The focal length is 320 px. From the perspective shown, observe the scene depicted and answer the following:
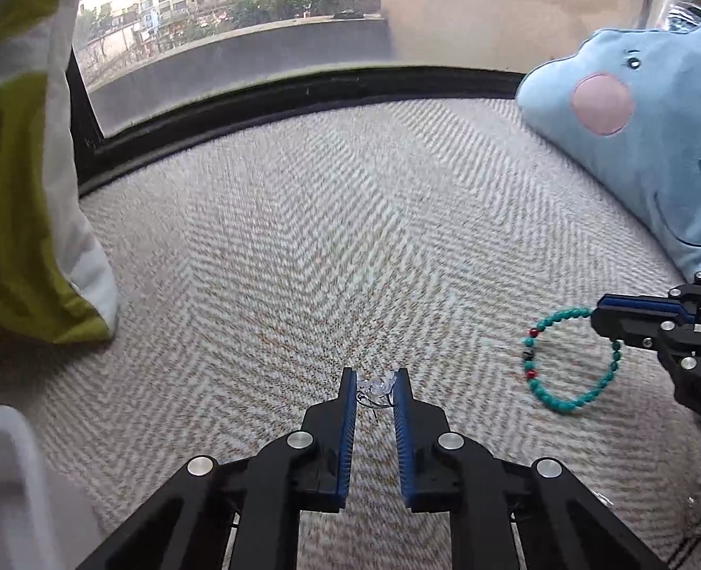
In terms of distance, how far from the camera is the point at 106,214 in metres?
0.25

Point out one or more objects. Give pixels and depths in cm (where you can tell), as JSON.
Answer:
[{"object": "herringbone mat", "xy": [320, 229], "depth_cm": 22.5}, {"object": "green-and-white pillow", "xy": [15, 192]}]

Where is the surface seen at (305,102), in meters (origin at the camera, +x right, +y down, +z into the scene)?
(-0.058, -0.222, 0.348)

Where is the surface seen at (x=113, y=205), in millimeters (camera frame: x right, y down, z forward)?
(-244, -83, 260)

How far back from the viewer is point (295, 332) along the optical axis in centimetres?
18.0

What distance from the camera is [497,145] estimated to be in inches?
11.89

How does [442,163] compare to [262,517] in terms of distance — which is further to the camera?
[442,163]

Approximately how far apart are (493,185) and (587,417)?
0.667 feet

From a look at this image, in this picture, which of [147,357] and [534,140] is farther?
[534,140]

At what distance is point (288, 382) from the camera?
163 millimetres

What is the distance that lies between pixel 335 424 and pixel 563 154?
39.1 cm

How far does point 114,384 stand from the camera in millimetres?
158

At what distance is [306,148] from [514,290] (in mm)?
222

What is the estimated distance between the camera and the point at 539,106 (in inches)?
11.49

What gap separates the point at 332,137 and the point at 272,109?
10.5cm

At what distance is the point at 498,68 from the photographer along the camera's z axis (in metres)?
0.41

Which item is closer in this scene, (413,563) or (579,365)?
(413,563)

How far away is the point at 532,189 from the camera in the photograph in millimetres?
259
